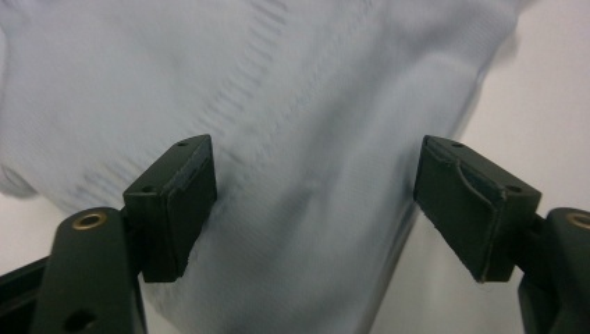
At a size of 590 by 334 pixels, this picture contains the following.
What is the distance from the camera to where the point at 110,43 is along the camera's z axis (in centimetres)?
17.4

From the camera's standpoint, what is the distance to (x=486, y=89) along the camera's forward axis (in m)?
0.124

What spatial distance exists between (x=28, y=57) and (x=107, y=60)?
2.04 inches

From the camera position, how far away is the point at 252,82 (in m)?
0.146

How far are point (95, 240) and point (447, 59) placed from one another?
143 millimetres

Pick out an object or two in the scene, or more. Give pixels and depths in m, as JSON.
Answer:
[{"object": "ribbed fabric", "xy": [299, 139], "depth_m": 0.123}]

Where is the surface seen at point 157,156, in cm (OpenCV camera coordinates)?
(-6.1, -0.4, 13.6)

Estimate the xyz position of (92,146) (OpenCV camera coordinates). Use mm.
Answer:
(-98, -9, 145)

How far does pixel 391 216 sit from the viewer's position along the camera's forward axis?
10.8 cm

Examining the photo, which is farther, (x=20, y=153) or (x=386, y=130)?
(x=20, y=153)

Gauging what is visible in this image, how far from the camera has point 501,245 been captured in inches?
2.95

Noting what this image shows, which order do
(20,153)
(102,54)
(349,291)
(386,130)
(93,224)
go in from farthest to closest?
(102,54) → (20,153) → (386,130) → (349,291) → (93,224)

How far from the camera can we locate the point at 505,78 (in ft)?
0.426

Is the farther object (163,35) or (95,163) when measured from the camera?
(163,35)

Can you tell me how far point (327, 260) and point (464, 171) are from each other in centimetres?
5.1

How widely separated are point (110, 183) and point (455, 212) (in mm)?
134

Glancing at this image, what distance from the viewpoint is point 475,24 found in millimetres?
132

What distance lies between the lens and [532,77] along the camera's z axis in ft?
0.418
